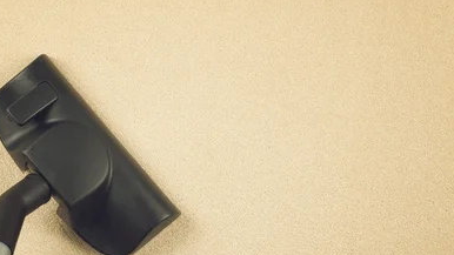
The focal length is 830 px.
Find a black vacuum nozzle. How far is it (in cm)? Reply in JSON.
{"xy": [79, 161], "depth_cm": 105.9}
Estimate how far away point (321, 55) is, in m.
1.25
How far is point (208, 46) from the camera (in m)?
1.24
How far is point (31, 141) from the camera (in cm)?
107.8
